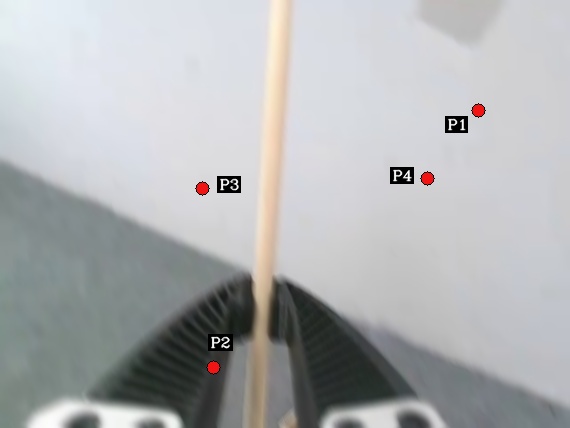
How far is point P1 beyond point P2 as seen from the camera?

about 25.5 cm

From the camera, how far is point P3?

about 48.0 cm

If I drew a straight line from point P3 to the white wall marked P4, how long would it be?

about 25.5 cm

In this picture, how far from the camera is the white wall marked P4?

about 39.3 cm

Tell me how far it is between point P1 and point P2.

about 33.3 cm

